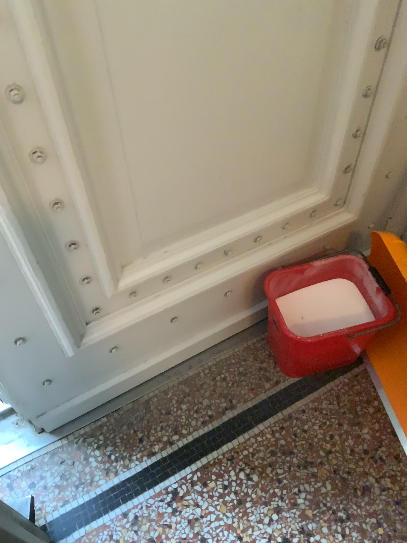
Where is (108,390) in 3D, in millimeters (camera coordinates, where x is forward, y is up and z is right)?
(1266, -350, -266)

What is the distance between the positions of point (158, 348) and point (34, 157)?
71cm

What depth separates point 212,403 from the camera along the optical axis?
1280mm

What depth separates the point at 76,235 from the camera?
864 mm

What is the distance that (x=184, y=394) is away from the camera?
130 centimetres

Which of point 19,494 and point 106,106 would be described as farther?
point 19,494

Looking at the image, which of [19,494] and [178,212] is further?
[19,494]

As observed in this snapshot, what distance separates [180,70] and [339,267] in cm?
78

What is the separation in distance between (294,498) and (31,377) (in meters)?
0.71

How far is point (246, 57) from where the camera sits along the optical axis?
0.79 meters

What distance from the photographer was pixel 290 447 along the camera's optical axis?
1.19 m

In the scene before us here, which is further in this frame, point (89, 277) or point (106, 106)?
point (89, 277)

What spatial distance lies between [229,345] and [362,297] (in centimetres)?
42

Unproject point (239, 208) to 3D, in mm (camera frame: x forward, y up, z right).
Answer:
(1064, 137, 87)

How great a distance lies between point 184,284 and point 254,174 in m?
0.32

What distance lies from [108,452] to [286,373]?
1.75 feet

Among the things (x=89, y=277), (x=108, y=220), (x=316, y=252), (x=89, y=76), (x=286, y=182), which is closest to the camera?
(x=89, y=76)

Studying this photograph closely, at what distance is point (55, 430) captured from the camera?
4.06ft

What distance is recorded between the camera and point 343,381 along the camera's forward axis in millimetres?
1306

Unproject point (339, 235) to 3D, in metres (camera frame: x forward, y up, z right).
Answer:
(1.39, 0.09, 0.42)

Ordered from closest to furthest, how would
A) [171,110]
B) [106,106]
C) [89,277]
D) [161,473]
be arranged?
[106,106] → [171,110] → [89,277] → [161,473]

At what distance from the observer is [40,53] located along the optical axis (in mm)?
597

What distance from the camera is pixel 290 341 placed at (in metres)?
1.15
